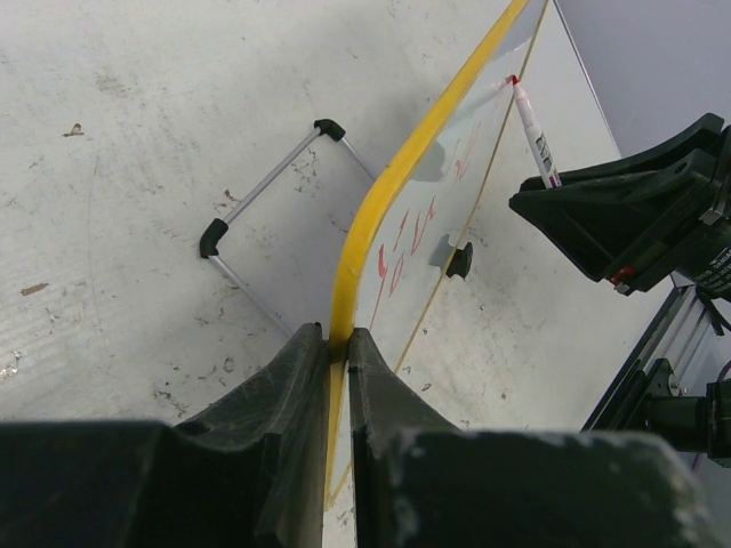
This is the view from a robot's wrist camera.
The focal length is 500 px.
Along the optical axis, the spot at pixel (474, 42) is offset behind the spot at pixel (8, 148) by 289 mm.
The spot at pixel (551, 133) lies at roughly 600 mm from the camera.
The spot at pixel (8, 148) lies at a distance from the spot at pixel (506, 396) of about 415 mm.
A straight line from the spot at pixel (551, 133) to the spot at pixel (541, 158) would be 310 mm long.
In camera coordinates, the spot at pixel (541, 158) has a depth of 326 mm.
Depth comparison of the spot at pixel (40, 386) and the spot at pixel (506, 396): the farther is the spot at pixel (506, 396).
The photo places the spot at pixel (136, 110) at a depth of 298 mm.
